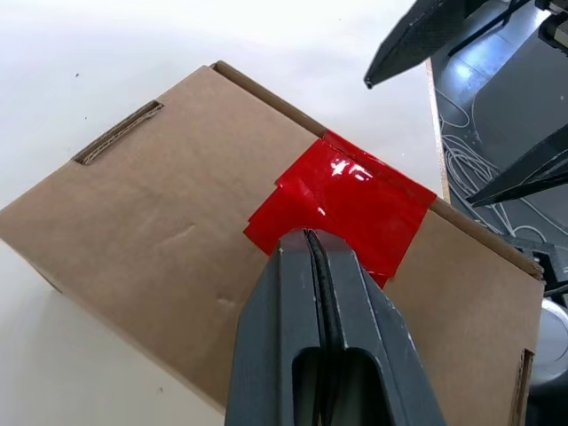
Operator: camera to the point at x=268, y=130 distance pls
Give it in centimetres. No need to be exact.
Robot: Roughly 13 cm from the viewpoint.
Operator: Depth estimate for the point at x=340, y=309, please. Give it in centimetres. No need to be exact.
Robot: I'd say 6 cm.
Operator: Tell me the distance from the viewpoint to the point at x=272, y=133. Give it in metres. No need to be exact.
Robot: I'd say 0.13 m.
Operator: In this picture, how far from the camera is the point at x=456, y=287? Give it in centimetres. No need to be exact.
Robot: It's roughly 11 cm from the lens.
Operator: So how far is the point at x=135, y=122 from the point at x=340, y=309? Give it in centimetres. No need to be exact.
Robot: Estimated: 10 cm.
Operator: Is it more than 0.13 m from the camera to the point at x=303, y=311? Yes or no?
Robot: no
